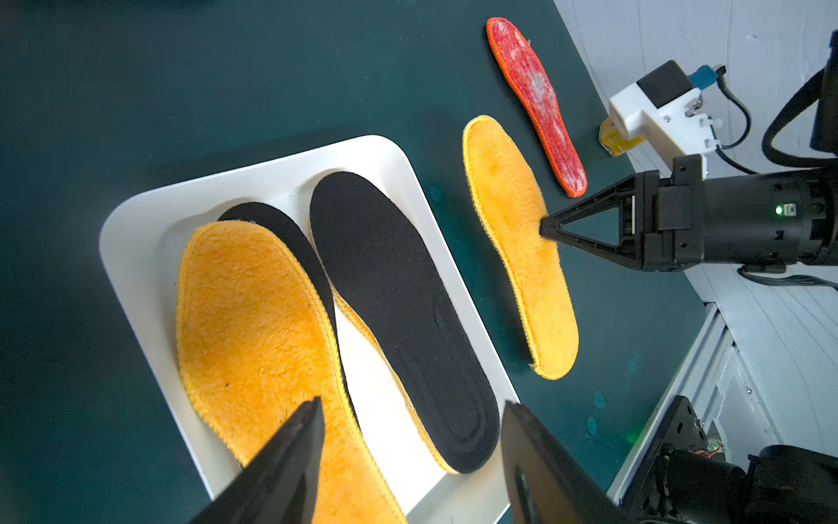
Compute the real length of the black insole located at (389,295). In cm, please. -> Roughly 23.2cm.
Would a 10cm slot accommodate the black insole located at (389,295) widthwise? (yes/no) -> Yes
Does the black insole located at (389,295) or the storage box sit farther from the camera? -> Farther: the black insole
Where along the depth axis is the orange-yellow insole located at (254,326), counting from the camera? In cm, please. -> Depth: 17.1cm.
